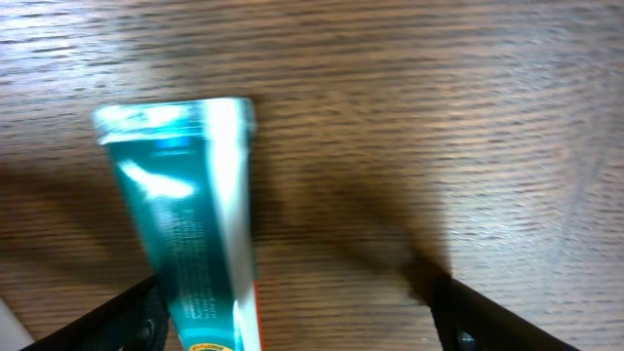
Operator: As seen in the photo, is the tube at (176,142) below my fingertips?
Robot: No
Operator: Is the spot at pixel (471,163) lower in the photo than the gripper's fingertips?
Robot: No
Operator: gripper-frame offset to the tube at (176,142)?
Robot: Left by 2.9 cm, up by 4.8 cm, back by 0.5 cm
